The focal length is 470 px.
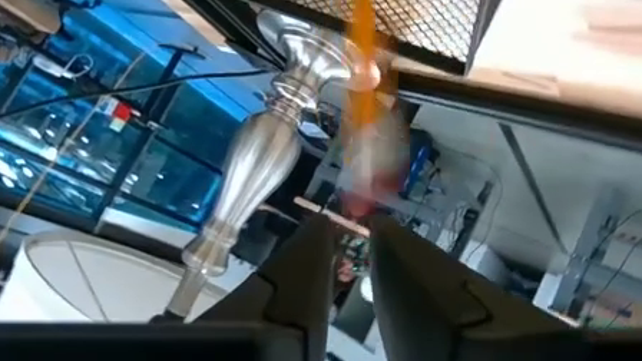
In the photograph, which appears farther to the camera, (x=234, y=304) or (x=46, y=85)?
(x=46, y=85)

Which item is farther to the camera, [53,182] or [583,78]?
[53,182]

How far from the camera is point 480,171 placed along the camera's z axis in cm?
343.4

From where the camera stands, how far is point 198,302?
423mm

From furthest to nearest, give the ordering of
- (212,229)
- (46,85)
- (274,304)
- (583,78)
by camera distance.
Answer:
(46,85) > (212,229) > (583,78) > (274,304)

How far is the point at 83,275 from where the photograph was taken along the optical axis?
0.367m

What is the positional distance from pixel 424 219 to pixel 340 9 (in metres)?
3.180

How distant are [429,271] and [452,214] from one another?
345.5 cm

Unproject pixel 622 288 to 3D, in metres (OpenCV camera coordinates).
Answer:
(1.602, 0.573, 2.514)

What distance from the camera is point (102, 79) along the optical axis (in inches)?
142.37

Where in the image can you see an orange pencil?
[360, 53]

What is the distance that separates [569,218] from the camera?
11.777 ft

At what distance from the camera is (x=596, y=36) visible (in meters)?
0.267

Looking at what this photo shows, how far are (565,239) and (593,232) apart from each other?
131.8 centimetres

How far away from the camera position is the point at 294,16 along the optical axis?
0.613 feet

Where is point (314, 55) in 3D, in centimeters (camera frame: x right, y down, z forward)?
(-0.6, -10.8, 39.3)

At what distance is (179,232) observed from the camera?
4.235 m

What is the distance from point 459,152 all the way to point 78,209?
303.1 cm
